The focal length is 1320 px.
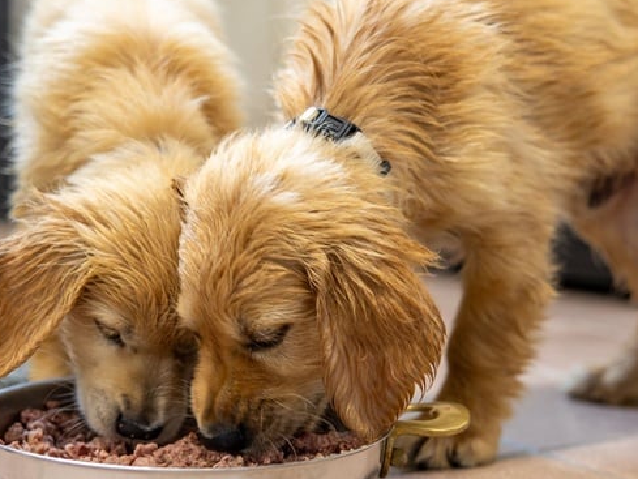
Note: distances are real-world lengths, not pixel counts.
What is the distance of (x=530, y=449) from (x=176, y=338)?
91cm

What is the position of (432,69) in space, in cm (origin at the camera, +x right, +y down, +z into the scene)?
(21, -32, 248)

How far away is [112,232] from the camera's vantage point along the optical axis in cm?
226

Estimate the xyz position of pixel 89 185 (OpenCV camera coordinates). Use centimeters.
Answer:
(-42, -10, 239)

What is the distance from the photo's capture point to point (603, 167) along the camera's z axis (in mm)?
2877

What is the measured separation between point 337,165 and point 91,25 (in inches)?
33.7

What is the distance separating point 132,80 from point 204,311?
775 millimetres

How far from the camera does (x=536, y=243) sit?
2.61 metres

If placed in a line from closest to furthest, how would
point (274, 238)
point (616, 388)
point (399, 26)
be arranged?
point (274, 238) → point (399, 26) → point (616, 388)

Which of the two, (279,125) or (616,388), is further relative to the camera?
(616,388)

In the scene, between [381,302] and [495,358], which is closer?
[381,302]

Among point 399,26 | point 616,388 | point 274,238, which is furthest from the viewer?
point 616,388

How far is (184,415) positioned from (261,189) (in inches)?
18.2

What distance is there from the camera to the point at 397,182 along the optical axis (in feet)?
7.72

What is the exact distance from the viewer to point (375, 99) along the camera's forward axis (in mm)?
2409

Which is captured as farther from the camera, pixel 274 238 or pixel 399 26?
pixel 399 26

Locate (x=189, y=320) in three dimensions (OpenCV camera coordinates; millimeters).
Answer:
(-208, 130, 2124)

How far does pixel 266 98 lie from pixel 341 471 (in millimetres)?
1252

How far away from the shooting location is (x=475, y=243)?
2.58 meters

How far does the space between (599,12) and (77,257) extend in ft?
4.03

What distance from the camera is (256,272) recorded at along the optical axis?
2.05 metres

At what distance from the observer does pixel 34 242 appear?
7.50ft

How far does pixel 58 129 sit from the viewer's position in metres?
2.70
